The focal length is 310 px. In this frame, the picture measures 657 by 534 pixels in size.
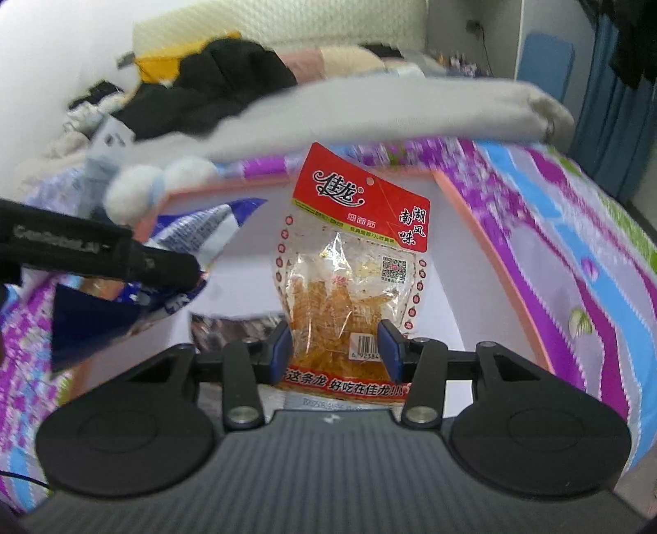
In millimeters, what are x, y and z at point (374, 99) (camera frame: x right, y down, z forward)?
(99, -372, 664)

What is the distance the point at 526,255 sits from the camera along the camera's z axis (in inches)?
13.89

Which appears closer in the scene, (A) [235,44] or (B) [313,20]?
(A) [235,44]

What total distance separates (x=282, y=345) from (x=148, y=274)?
0.214 ft

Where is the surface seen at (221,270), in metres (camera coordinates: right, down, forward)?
(-0.149, 0.021, 0.389)

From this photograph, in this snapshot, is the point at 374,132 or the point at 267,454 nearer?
the point at 267,454

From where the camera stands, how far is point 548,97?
0.64m

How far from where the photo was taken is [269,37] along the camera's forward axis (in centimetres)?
138.9

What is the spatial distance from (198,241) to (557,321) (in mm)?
351

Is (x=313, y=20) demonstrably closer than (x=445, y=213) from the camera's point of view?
No

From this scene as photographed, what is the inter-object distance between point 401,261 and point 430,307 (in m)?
0.19

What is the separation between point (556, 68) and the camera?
0.98 meters

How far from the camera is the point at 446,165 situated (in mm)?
555

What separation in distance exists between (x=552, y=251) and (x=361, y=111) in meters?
0.47

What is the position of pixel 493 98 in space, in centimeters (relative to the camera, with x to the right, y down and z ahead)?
(42.6, -41.2, 65.2)

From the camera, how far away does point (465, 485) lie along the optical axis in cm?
3.5

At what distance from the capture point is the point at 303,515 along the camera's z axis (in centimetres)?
3.2

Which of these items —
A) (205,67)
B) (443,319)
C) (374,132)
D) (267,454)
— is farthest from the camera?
(205,67)

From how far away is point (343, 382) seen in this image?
128 millimetres

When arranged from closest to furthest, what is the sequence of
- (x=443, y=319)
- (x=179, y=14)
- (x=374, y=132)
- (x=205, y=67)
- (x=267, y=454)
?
(x=267, y=454)
(x=443, y=319)
(x=374, y=132)
(x=205, y=67)
(x=179, y=14)

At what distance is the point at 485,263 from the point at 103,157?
1.822ft

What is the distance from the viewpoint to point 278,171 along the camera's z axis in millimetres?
487

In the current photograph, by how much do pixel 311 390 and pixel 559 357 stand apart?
0.26 meters
